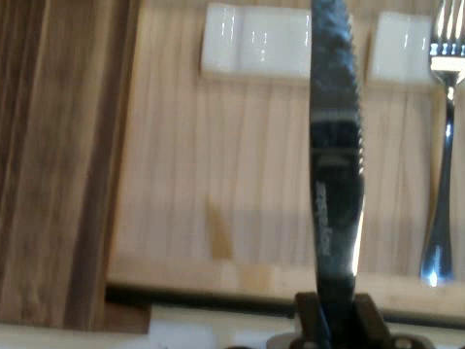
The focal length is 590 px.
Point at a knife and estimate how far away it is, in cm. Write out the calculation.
Position in the image: (337, 161)
Edge pixels: (309, 156), (362, 155)
Size in pixels = sqrt((362 - 309)^2 + (156 - 155)^2) = 53 px
Actual size: about 1.4 cm
Distance from the camera = focal length * actual size / size in pixels = 590 * 1.4 / 53 = 15.6 cm
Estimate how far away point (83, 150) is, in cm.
31.7
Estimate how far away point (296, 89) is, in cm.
42.6
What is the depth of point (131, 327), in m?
0.386
